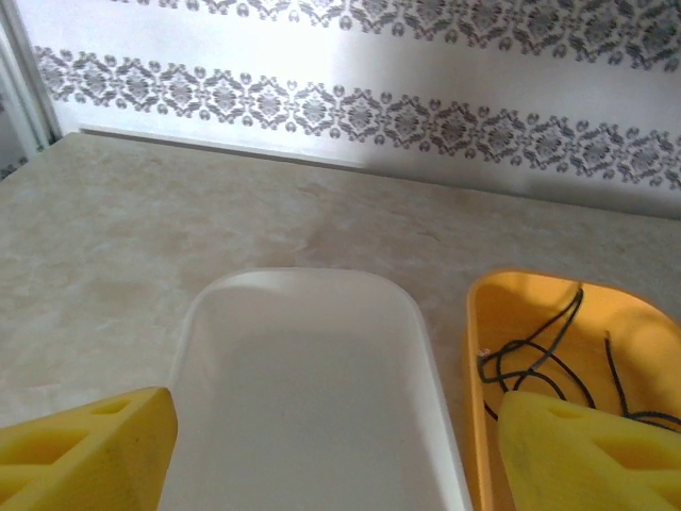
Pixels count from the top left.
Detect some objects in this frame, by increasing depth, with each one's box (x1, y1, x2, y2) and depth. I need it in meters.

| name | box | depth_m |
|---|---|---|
| white plastic tray | [160, 269, 471, 511] | 0.315 |
| orange plastic tray | [464, 270, 681, 511] | 0.354 |

